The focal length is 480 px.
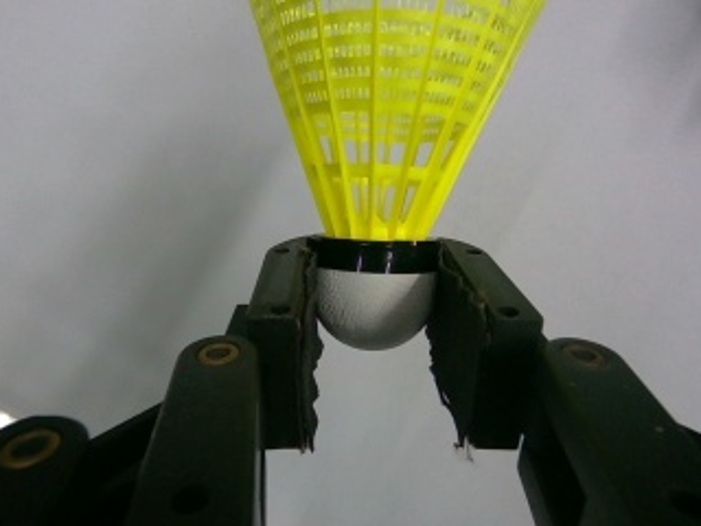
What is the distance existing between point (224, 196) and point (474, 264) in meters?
0.16

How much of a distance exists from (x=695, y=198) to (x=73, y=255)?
31.5 cm

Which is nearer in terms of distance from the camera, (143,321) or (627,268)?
(143,321)

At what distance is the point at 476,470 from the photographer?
224 mm

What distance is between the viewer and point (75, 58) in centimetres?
21.8

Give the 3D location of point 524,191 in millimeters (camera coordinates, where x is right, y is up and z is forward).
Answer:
(88, 36, 246)

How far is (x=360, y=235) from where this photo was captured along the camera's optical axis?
0.304 ft

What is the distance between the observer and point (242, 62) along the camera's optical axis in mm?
231

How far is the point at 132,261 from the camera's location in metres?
0.21

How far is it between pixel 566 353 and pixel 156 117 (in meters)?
0.21

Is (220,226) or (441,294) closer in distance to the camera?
(441,294)

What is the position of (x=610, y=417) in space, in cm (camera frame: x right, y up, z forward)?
(3.2, -1.9, 6.0)

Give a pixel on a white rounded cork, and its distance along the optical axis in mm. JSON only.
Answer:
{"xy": [373, 310], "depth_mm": 93}

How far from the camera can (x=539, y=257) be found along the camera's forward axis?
242mm

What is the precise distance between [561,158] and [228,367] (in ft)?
0.77

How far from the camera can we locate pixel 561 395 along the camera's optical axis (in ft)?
0.21

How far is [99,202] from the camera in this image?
0.21 m

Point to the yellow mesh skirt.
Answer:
[395,108]

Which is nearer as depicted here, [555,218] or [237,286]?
[237,286]
